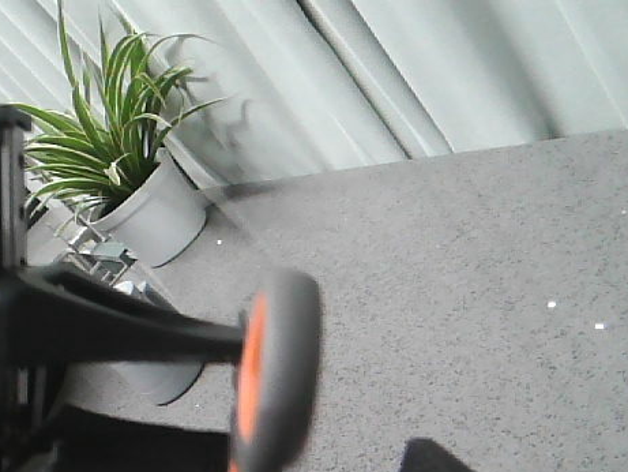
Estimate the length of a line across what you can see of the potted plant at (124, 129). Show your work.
Physical size ≈ 29.6 cm
Opposite edges: (88, 218), (162, 38)
Apparent size = sqrt((162 - 88)^2 + (218 - 38)^2) = 195 px
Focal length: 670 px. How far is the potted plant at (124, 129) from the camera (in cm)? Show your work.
Depth = focal length * physical size / apparent size = 670 * 29.6 / 195 = 101.7 cm
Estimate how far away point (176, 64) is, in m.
0.958
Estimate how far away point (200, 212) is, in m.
1.125
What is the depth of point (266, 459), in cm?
12.5
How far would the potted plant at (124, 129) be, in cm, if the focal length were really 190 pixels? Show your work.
Depth = focal length * physical size / apparent size = 190 * 29.6 / 195 = 28.8 cm
